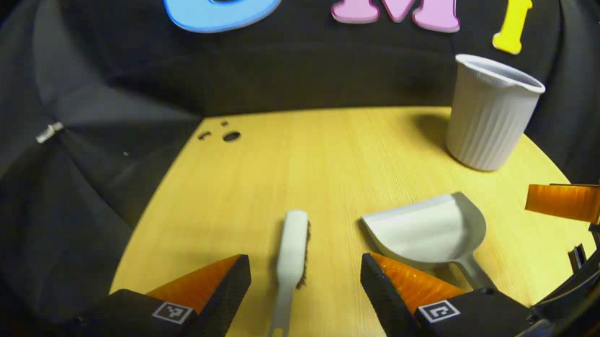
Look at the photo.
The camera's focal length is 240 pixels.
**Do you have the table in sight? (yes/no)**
Yes.

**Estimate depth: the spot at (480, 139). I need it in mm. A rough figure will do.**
302 millimetres or so.

